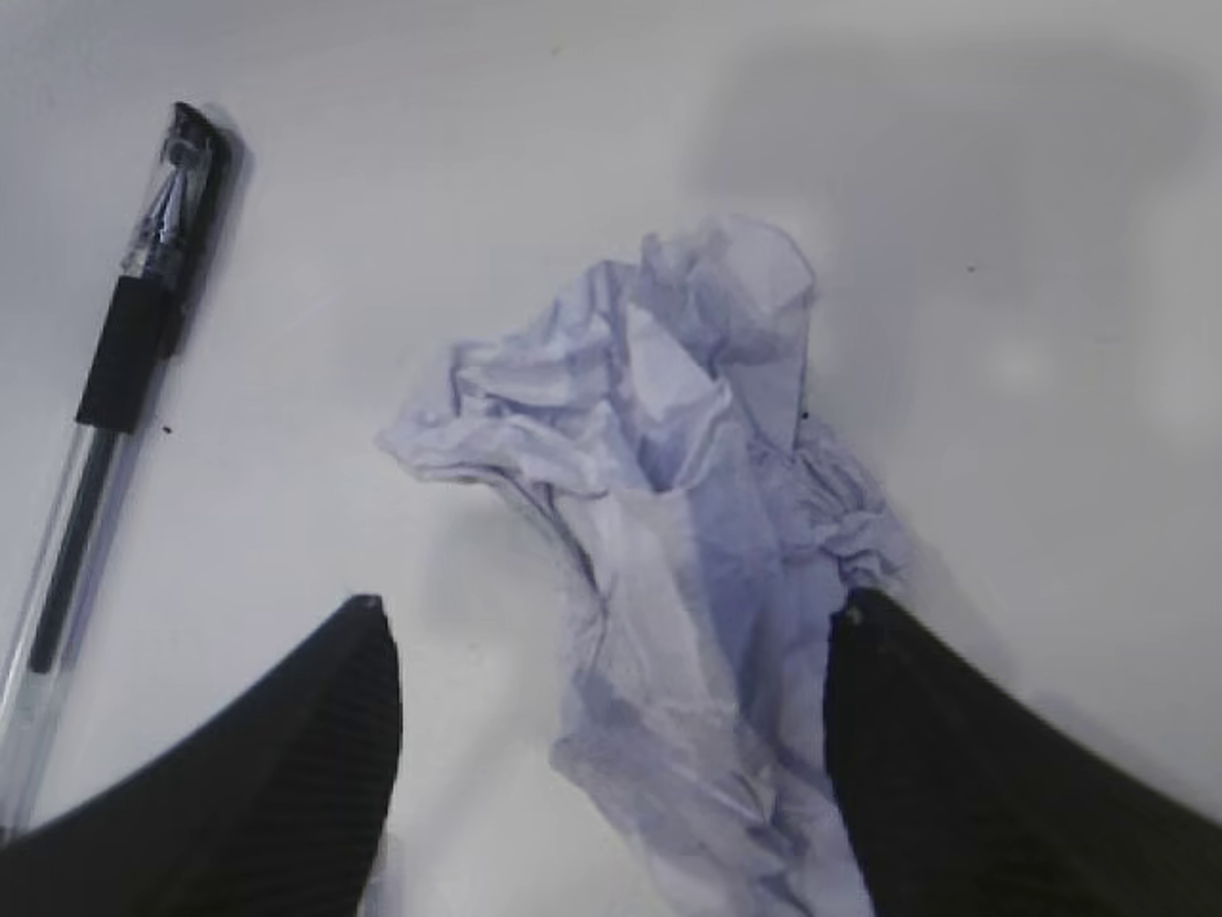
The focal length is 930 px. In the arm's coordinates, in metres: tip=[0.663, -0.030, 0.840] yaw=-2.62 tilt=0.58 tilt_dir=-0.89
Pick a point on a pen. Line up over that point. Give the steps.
Pen: pixel (142, 329)
Going straight down, the gripper lands at: (606, 619)
Error right in the image: about -0.096 m
Error up in the image: about 0.053 m
Image right, in the arm's axes = (cos(yaw), sin(yaw)) = (cos(-2.62), sin(-2.62)) = (-0.867, -0.498)
Image up, in the arm's axes = (-sin(yaw), cos(yaw)) = (0.498, -0.867)
Move = error right * image right + error up * image up = -0.096 * (-0.867, -0.498) + 0.053 * (0.498, -0.867) = (0.110, 0.002) m
New position = tip + move = (0.663, -0.030) + (0.110, 0.002) = (0.773, -0.028) m
Distance to move = sqrt(0.110^2 + 0.002^2) = 0.110 m
Lined up to begin with (within 0.02 m)? 0.110 >= 0.02, so no
